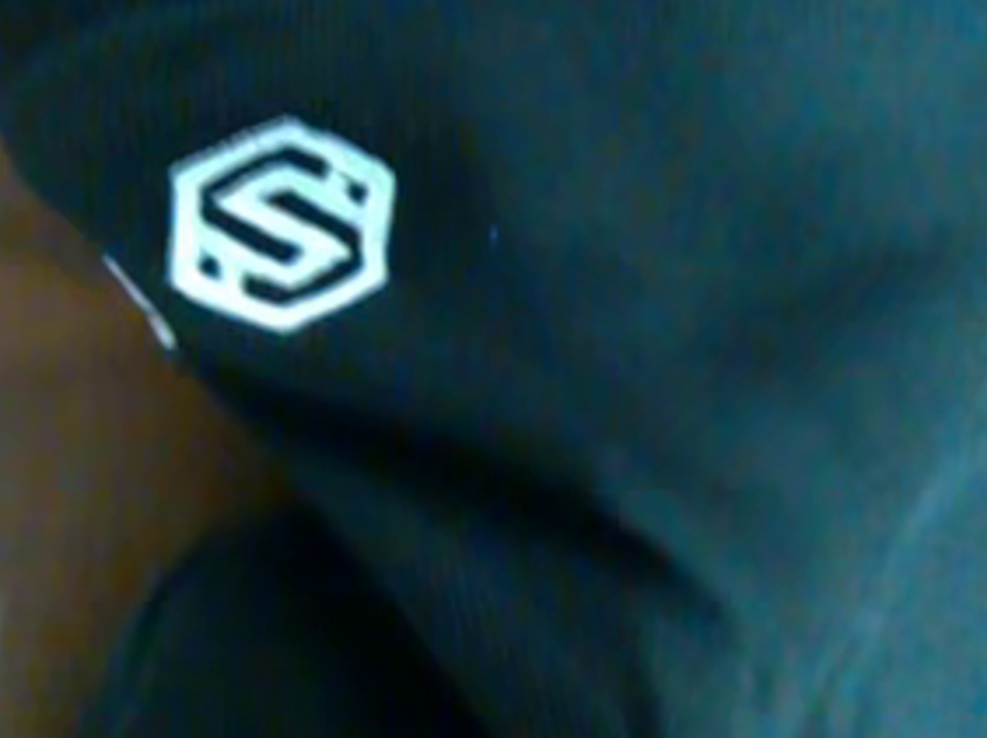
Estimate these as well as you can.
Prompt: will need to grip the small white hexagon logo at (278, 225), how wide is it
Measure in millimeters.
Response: 22 mm

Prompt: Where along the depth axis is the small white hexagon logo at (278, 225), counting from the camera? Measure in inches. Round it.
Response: 5 in

